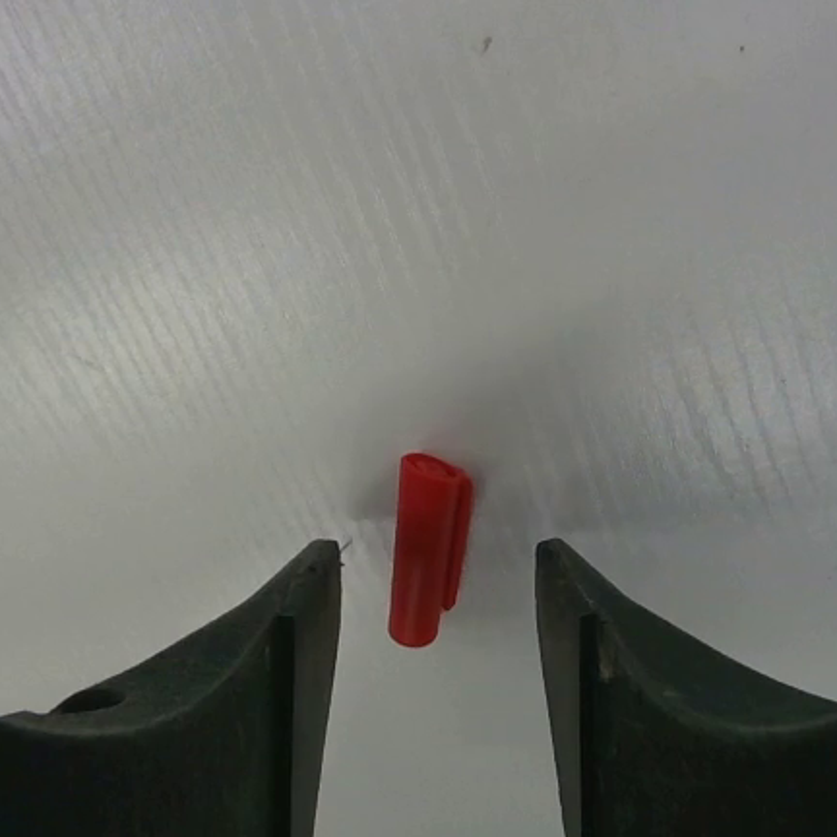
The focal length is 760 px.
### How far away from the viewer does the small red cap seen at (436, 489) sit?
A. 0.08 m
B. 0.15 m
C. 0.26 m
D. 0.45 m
B. 0.15 m

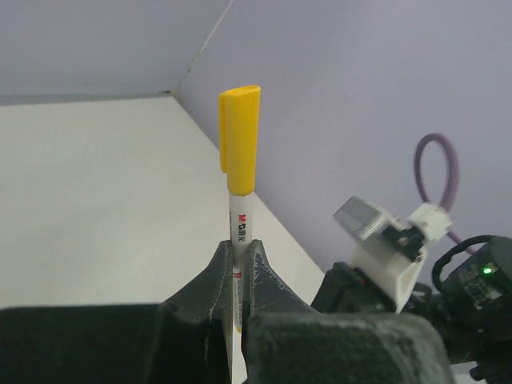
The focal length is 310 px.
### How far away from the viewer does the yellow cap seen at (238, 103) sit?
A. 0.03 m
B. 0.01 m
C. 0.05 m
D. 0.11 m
D. 0.11 m

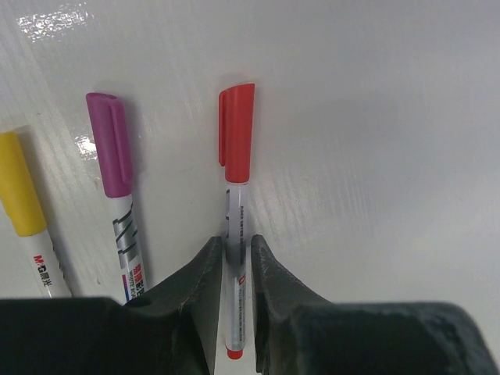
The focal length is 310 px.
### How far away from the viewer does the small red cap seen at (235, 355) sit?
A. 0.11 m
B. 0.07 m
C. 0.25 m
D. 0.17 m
D. 0.17 m

